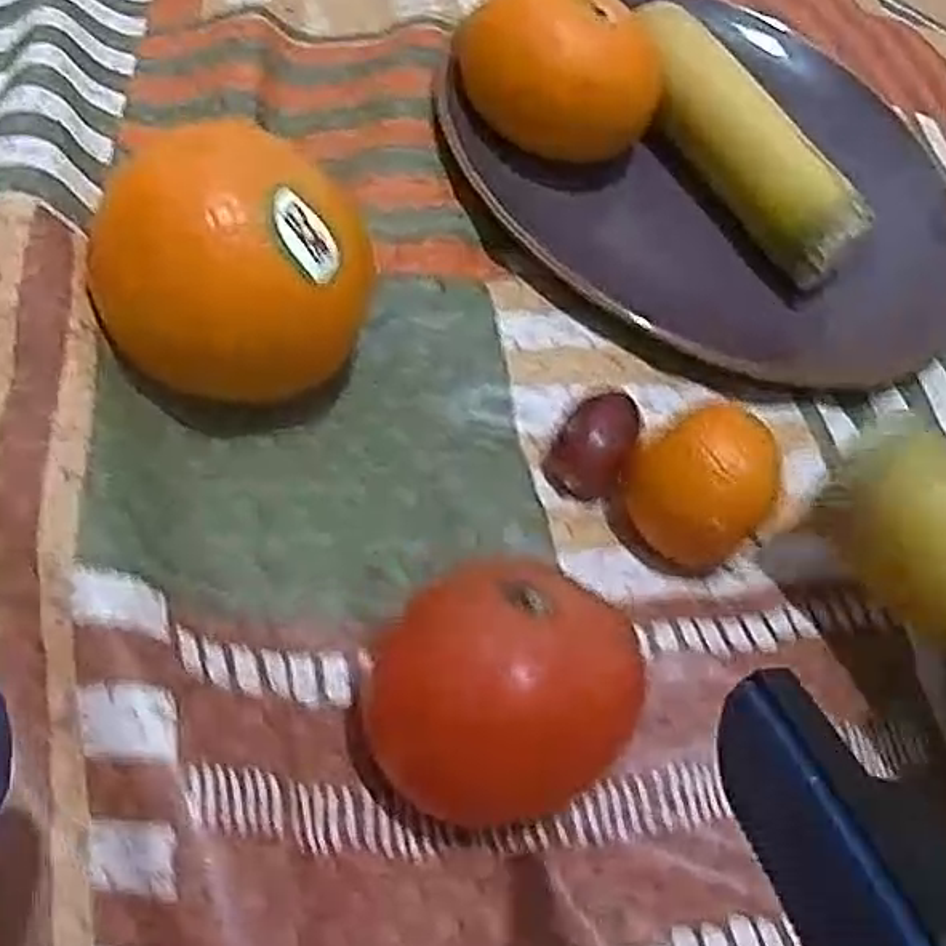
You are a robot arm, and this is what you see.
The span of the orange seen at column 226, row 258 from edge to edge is 6.2 cm.
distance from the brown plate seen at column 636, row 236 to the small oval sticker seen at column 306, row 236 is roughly 13.0 cm
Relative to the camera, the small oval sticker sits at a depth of 20.2 cm.
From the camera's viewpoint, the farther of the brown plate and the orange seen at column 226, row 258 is the brown plate.
